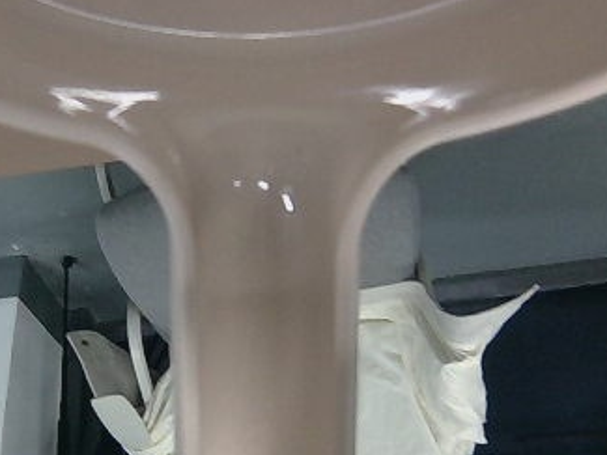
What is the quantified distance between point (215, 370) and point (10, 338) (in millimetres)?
2072

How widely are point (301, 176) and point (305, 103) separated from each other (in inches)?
0.63

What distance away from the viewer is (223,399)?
14.4cm

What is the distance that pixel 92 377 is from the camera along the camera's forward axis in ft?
5.102

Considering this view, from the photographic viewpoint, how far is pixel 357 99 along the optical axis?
161 mm

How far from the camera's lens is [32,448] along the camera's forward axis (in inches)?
79.41

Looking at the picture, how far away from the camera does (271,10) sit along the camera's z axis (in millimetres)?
187

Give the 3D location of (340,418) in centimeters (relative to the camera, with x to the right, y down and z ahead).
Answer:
(0.6, 3.2, 14.6)

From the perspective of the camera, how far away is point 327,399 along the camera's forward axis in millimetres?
146

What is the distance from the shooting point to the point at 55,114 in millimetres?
146

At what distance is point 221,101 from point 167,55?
0.025 meters

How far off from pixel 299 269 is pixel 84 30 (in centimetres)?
7.2

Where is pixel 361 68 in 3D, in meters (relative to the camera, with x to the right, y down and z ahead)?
(0.011, -0.031, 0.175)

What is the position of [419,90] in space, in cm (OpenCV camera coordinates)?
(2.1, -2.5, 16.6)

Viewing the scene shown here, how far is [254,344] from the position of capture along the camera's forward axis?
14.4 centimetres

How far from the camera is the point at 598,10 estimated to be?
6.76 inches
